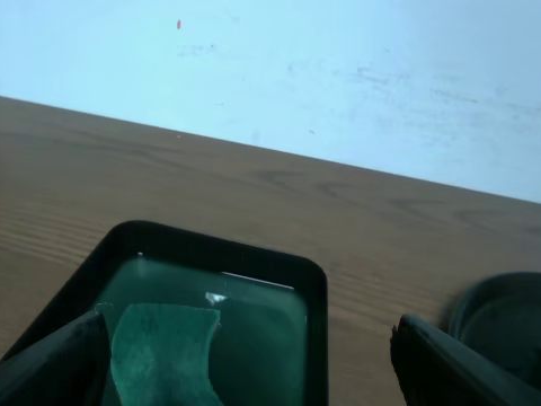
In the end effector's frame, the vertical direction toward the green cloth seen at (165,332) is down.
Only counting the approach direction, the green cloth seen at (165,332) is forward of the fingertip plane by 11.0 centimeters.
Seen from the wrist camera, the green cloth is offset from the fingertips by 5.7 centimeters left.
